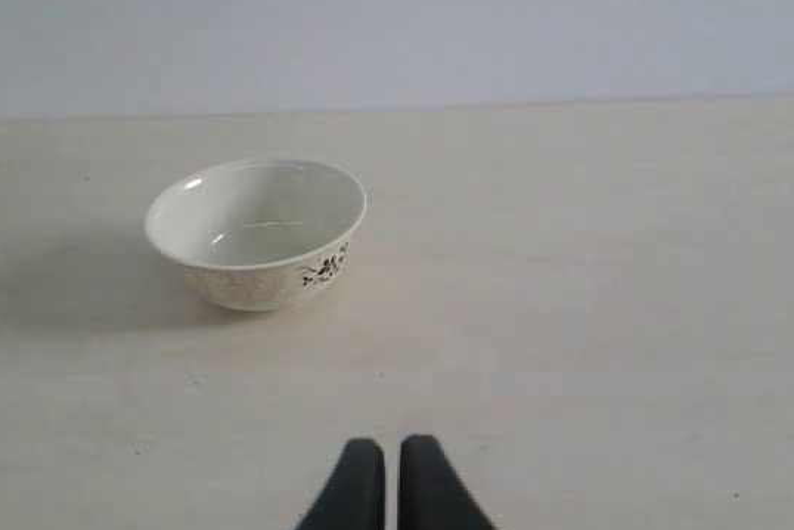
How wide does the hand have to open to take the white bowl? Give it in cm. Answer: 11.0 centimetres.
For this image, determine the depth of the white bowl. Give it in cm. Answer: 47.2 centimetres.
